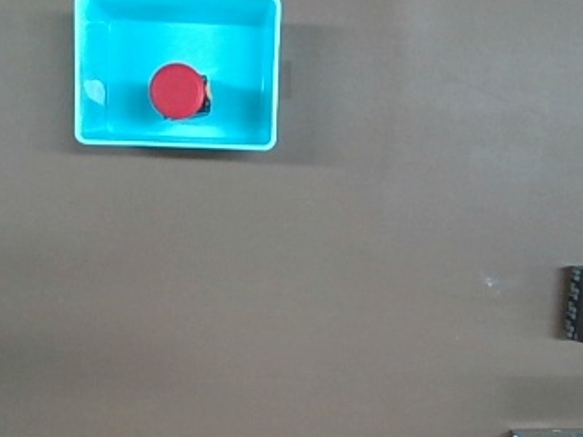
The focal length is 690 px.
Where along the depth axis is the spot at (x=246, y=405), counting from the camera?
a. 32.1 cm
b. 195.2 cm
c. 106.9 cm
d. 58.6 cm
d

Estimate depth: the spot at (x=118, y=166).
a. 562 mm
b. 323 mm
a

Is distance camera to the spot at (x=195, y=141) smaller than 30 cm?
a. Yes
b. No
b

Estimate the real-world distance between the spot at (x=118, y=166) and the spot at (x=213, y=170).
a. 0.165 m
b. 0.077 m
b

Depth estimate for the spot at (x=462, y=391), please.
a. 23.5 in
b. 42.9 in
a

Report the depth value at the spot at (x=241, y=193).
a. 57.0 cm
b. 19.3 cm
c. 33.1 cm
a

